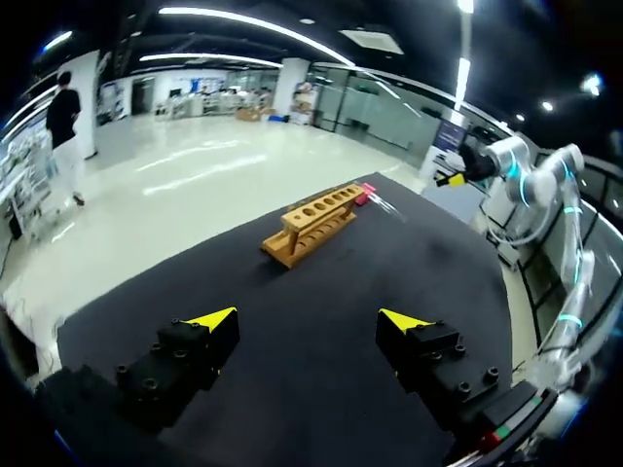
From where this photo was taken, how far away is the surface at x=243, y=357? Approx. 20.1 centimetres
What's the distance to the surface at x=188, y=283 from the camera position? Approx. 25.9 centimetres
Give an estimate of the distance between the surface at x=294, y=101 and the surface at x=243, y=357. Approx. 742.5 centimetres
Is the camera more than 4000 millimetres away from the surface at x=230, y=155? Nope
